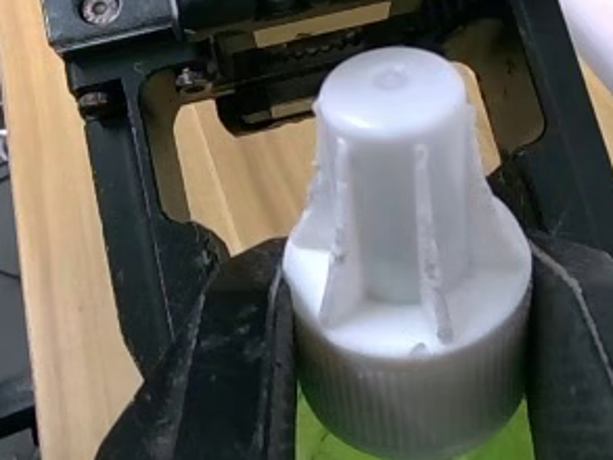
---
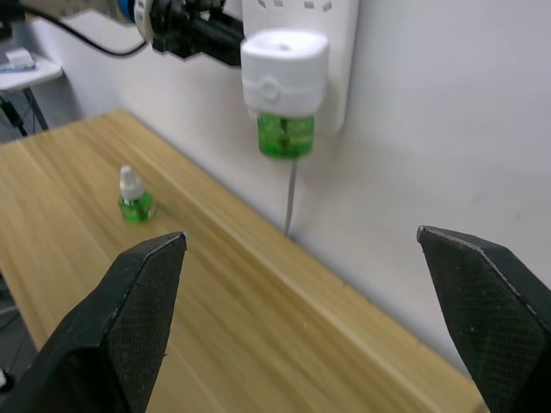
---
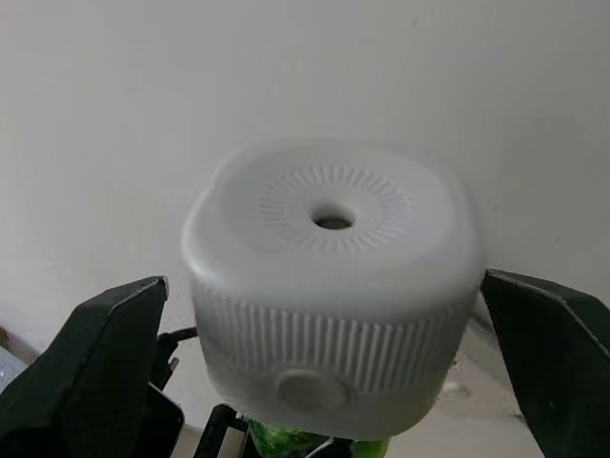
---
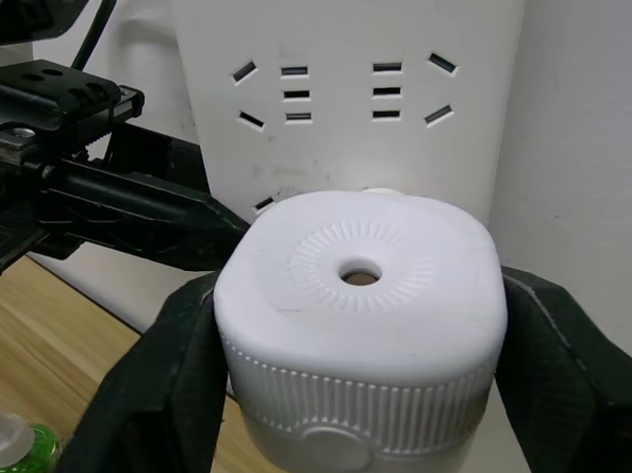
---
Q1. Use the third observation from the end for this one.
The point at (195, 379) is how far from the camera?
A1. 13.3 inches

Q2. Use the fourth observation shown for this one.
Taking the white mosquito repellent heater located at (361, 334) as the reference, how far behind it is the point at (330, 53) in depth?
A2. 1.4 inches

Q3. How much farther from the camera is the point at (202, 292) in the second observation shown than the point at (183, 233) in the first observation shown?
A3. 11.4 inches

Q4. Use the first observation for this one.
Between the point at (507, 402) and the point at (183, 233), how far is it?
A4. 2.3 inches

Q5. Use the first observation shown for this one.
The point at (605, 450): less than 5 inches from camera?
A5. yes

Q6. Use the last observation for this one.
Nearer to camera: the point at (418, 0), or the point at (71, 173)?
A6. the point at (418, 0)

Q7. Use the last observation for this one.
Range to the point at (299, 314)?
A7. 2.9 inches

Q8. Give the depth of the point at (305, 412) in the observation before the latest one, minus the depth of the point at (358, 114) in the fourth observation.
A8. -1.0 inches

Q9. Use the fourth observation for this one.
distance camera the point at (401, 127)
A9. 4.4 inches

